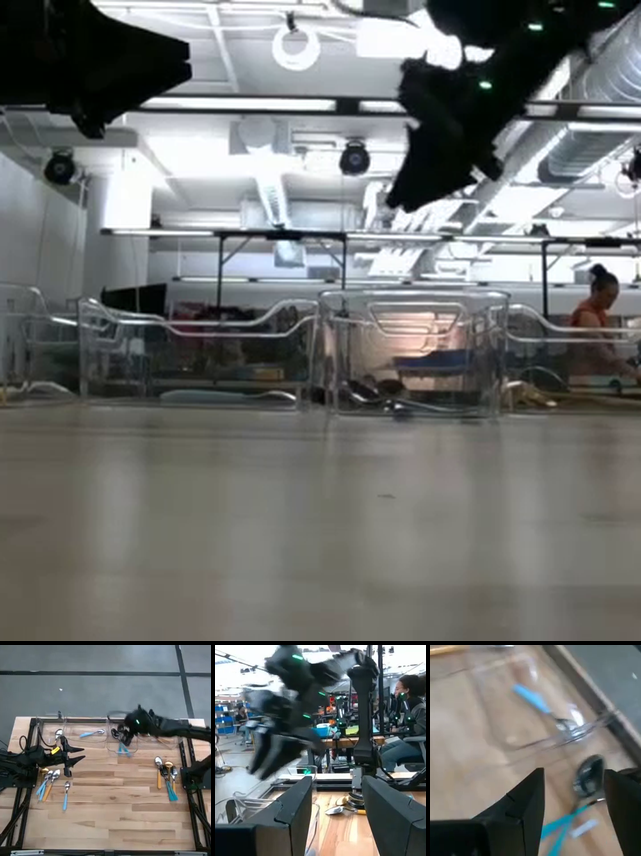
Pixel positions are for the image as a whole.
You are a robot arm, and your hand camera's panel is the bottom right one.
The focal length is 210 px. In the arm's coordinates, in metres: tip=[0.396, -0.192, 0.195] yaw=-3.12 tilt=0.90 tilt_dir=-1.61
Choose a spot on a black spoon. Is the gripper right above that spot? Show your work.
Black spoon: at (587, 777)
Where the gripper would land: (557, 829)
Offset right in the picture ~ 0.045 m
Offset up in the picture ~ 0.073 m
Picture right, in the arm's axes = (cos(yaw), sin(yaw)) = (cos(-3.12), sin(-3.12)) = (-1.000, -0.022)
Picture up, in the arm's axes = (-sin(yaw), cos(yaw)) = (0.022, -1.000)
Move = offset right * picture right + offset up * picture up = 0.045 * (-1.000, -0.022) + 0.073 * (0.022, -1.000) = (-0.043, -0.074) m
Goal = tip + move = (0.396, -0.192) + (-0.043, -0.074) = (0.353, -0.266) m
Distance to move = sqrt((-0.043)**2 + (-0.074)**2) = 0.086 m
Lined up (within 0.02 m)? 0.086 >= 0.02, so no
